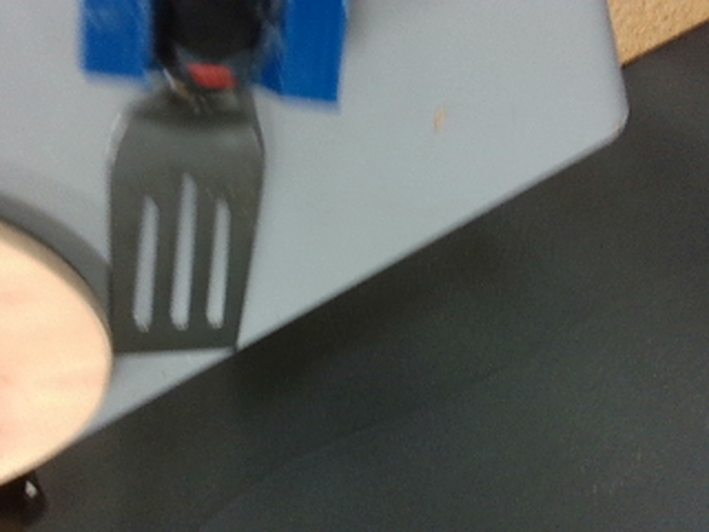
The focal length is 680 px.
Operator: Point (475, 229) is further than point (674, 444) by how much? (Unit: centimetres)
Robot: 14.6
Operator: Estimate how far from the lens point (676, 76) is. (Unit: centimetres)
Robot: 48.0
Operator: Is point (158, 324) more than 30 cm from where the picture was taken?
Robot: no
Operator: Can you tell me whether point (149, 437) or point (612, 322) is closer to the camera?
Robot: point (612, 322)
